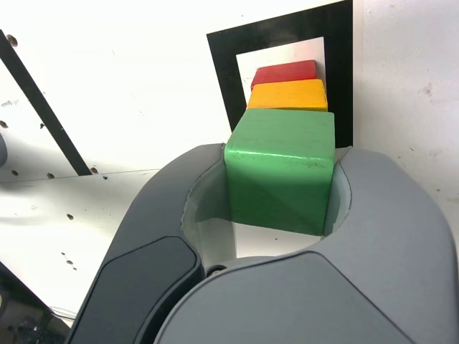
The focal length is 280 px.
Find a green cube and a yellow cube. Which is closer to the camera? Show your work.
Green cube: at (280, 150), depth ≈ 9.8 cm
Yellow cube: at (303, 94), depth ≈ 14.5 cm
Depths: 9.8 < 14.5
Answer: green cube
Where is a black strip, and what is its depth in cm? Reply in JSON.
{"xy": [15, 64], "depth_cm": 24.7}
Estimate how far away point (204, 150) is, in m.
0.112
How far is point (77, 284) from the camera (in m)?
0.477
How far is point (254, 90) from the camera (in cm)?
16.4
